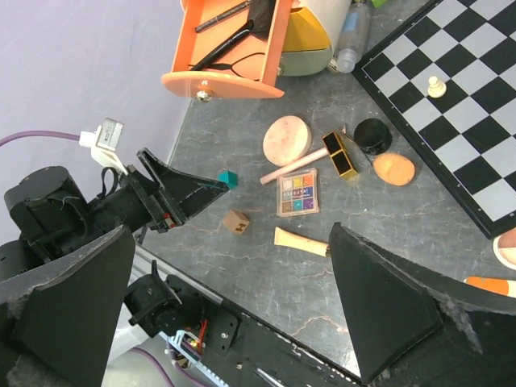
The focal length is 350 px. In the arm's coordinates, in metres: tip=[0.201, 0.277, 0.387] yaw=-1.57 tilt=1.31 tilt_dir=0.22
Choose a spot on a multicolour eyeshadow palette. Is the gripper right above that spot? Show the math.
Multicolour eyeshadow palette: at (297, 183)
Going straight down, the gripper lands at: (423, 289)
Gap right in the picture ≈ -0.162 m
Gap up in the picture ≈ 0.176 m
Picture right, in the arm's axes = (cos(yaw), sin(yaw)) = (cos(-1.57), sin(-1.57)) = (0.001, -1.000)
Picture up, in the arm's axes = (-sin(yaw), cos(yaw)) = (1.000, 0.001)
Move = gap right × picture right + gap up × picture up = -0.162 × (0.001, -1.000) + 0.176 × (1.000, 0.001) = (0.176, 0.162) m
Goal = tip + move = (0.201, 0.277) + (0.176, 0.162) = (0.377, 0.439) m
Length of the move = √(0.176² + 0.162²) = 0.239 m
Lined up (within 0.02 m)? 0.239 ≥ 0.02, so no
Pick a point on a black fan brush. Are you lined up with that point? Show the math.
Black fan brush: at (260, 18)
Going straight down, the gripper lands at: (423, 289)
Gap right in the picture ≈ -0.101 m
Gap up in the picture ≈ 0.337 m
Picture right, in the arm's axes = (cos(yaw), sin(yaw)) = (cos(-1.57), sin(-1.57)) = (0.001, -1.000)
Picture up, in the arm's axes = (-sin(yaw), cos(yaw)) = (1.000, 0.001)
Move = gap right × picture right + gap up × picture up = -0.101 × (0.001, -1.000) + 0.337 × (1.000, 0.001) = (0.337, 0.101) m
Goal = tip + move = (0.201, 0.277) + (0.337, 0.101) = (0.538, 0.378) m
Length of the move = √(0.337² + 0.101²) = 0.352 m
Lined up (within 0.02 m)? 0.352 ≥ 0.02, so no
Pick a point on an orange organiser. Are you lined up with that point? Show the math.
Orange organiser: at (189, 85)
Going straight down, the gripper lands at: (423, 289)
Gap right in the picture ≈ -0.205 m
Gap up in the picture ≈ 0.267 m
Picture right, in the arm's axes = (cos(yaw), sin(yaw)) = (cos(-1.57), sin(-1.57)) = (0.001, -1.000)
Picture up, in the arm's axes = (-sin(yaw), cos(yaw)) = (1.000, 0.001)
Move = gap right × picture right + gap up × picture up = -0.205 × (0.001, -1.000) + 0.267 × (1.000, 0.001) = (0.267, 0.205) m
Goal = tip + move = (0.201, 0.277) + (0.267, 0.205) = (0.468, 0.482) m
Length of the move = √(0.267² + 0.205²) = 0.337 m
Lined up (within 0.02 m)? 0.337 ≥ 0.02, so no
